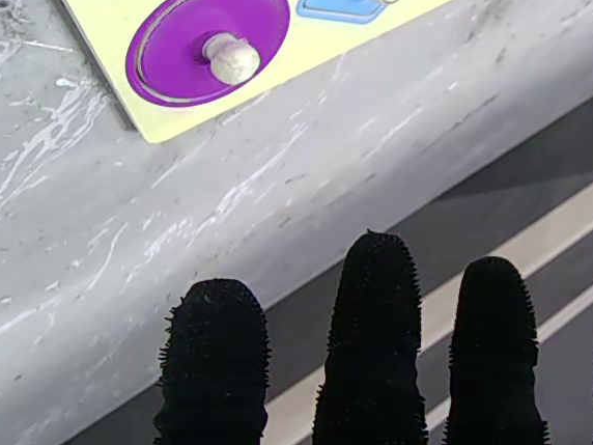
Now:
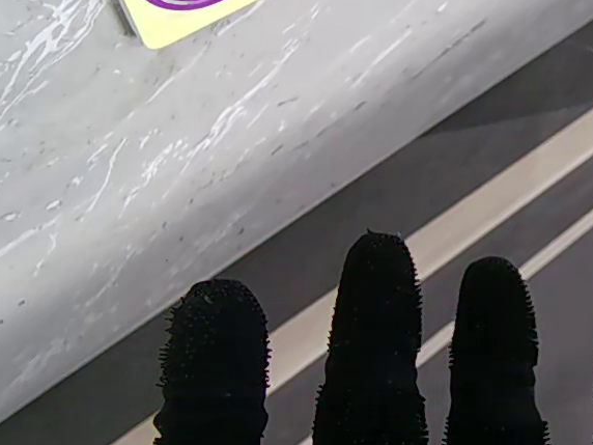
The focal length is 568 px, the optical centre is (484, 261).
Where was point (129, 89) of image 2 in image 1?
[131, 178]
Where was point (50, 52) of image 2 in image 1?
[48, 150]
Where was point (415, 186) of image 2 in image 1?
[425, 250]
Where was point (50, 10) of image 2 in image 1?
[48, 113]
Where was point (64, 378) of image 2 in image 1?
[62, 443]
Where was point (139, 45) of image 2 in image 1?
[140, 139]
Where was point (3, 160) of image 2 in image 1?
out of view
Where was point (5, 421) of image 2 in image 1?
out of view
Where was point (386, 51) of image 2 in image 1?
[395, 128]
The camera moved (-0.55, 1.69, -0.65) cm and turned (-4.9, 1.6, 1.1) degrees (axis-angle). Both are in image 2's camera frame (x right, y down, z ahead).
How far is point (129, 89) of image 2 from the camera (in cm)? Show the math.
Match in image 1: (131, 178)
Lens distortion: small
Without the rotation = (131, 178) rotated by (4.9, -1.6, -1.1) degrees = (101, 133)
Parallax in y = 133 - 89 = 44 px
Pixels from centre = 133 - 261 = -128 px
Depth = (focal length * move down - pixels from centre * move ahead) / parallax = (568 * 1.69 - (-128) * (-0.65)) / 44 = (959.92 - 83.2) / 44 = 876.72 / 44 = 19.9 cm
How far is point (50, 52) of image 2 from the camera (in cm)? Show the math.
Match in image 1: (48, 150)
Lens distortion: small
Without the rotation = (48, 150) rotated by (4.9, -1.6, -1.1) degrees = (10, 104)
Parallax in y = 104 - 52 = 52 px
Pixels from centre = 104 - 261 = -157 px
Depth = (focal length * move down - pixels from centre * move ahead) / parallax = (568 * 1.69 - (-157) * (-0.65)) / 52 = (959.92 - 102.05) / 52 = 857.87 / 52 = 16.5 cm
